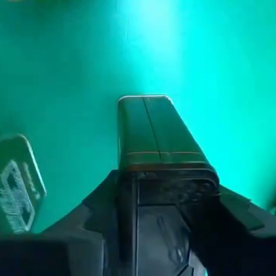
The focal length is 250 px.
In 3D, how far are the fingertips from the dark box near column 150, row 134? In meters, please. 0.022 m
